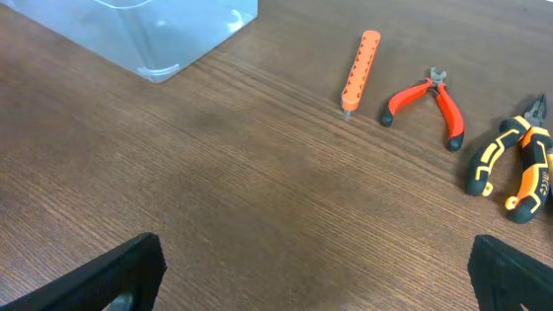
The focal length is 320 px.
The TCP must translate sideways to align with the container @ (148,9), by 0.14 meters left.
The fingertips would draw level with the container @ (148,9) after a forward move of 0.21 meters.
